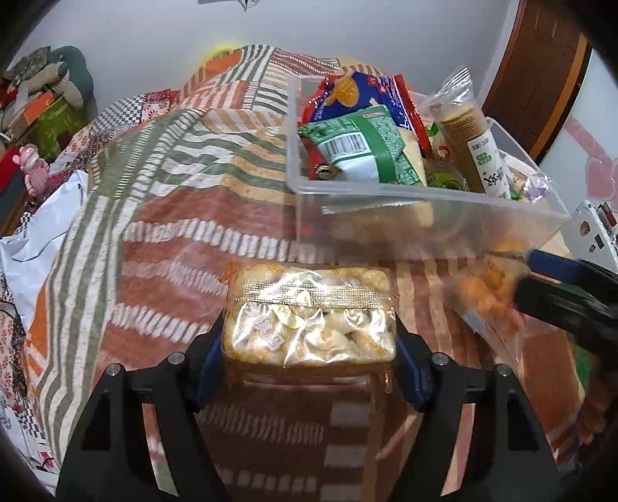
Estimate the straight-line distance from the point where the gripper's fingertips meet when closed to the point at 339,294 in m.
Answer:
0.04

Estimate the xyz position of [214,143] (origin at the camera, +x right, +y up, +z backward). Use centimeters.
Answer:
(-9.1, 10.2, -20.0)

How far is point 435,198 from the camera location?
0.10m

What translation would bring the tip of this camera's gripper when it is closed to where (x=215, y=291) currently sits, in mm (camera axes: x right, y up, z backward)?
(-57, 9, -4)

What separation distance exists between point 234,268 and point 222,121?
0.722 ft

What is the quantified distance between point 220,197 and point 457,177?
0.17 meters

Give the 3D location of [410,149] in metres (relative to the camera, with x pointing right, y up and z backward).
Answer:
(0.067, 0.066, -0.138)

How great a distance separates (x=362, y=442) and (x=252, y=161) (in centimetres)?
21.7

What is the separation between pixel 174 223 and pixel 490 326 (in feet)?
0.70

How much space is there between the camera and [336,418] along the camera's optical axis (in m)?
0.09

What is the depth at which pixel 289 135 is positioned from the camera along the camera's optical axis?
112 millimetres

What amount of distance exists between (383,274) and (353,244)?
3.6cm

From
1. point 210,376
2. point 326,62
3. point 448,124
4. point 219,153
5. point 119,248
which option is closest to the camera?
point 210,376

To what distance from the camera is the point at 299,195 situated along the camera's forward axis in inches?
3.78

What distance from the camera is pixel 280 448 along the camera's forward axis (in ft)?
0.27

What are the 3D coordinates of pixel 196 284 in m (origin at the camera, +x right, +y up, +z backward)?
(-0.070, -0.021, -0.134)

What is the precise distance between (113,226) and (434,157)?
0.28m

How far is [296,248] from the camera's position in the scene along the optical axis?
15.8 centimetres

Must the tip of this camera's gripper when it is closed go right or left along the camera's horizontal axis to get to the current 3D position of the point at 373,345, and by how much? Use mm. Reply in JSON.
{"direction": "right", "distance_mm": 25}

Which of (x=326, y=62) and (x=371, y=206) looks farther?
(x=326, y=62)

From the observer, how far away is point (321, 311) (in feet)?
0.30

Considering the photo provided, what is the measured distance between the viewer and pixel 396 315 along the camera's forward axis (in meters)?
0.10

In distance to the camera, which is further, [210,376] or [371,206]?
[371,206]

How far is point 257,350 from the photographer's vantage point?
80mm

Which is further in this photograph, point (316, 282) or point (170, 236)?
point (170, 236)

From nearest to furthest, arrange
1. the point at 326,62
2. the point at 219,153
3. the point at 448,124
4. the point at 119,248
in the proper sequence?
the point at 448,124
the point at 119,248
the point at 219,153
the point at 326,62

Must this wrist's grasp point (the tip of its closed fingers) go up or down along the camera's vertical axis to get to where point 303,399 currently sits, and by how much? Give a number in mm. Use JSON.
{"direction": "down", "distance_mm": 38}
